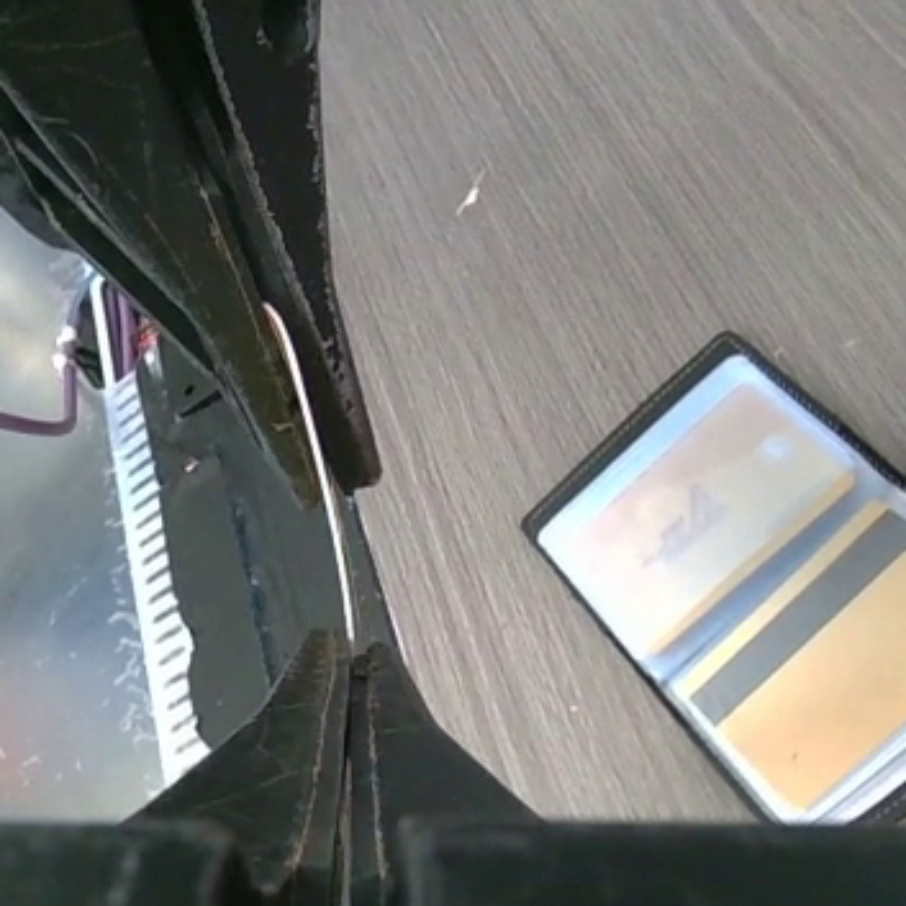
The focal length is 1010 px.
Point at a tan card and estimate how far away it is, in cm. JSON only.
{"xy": [750, 476], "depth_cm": 33.3}
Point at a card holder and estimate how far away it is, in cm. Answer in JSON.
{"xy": [830, 630], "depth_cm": 30.5}
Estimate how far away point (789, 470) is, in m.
0.326
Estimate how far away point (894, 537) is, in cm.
30.2
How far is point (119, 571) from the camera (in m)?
0.501
